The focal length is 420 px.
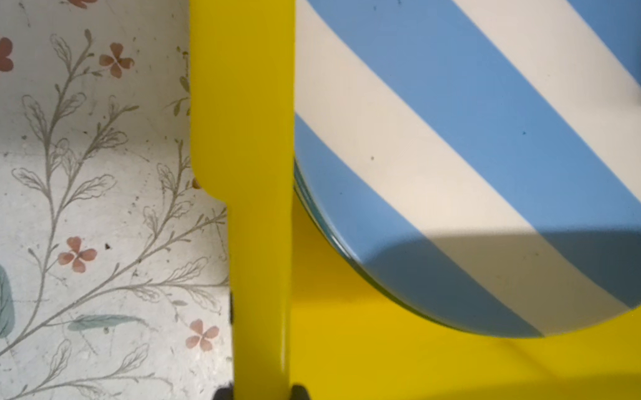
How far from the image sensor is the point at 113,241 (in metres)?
0.165

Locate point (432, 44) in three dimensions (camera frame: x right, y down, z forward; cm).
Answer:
(3.6, -4.9, 14.4)

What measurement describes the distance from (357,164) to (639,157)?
10.9 centimetres

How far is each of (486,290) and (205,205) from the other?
0.112 m

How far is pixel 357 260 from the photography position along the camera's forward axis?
0.147 meters

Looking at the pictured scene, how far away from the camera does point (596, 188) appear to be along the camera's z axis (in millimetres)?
173

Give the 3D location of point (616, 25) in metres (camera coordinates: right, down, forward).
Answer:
(0.102, -0.058, 0.162)

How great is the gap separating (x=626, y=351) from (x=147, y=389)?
0.187m

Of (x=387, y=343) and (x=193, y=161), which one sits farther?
(x=387, y=343)

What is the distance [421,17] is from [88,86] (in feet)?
0.410

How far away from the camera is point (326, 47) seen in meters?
0.133

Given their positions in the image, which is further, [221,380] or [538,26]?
[221,380]

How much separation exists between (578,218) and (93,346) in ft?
0.646

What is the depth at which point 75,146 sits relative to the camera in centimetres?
15.4

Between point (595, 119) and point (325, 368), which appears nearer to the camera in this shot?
point (325, 368)

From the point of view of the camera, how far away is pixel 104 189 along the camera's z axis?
160mm

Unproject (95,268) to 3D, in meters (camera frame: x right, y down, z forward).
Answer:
(-0.094, 0.027, 0.165)

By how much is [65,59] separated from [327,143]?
10.6 centimetres

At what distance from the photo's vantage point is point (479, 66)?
5.92 inches

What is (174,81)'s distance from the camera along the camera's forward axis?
16.1 cm

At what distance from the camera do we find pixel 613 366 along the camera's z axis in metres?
0.164

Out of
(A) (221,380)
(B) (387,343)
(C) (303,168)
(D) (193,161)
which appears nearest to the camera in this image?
(D) (193,161)

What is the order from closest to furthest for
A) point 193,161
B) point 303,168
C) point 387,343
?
1. point 193,161
2. point 303,168
3. point 387,343
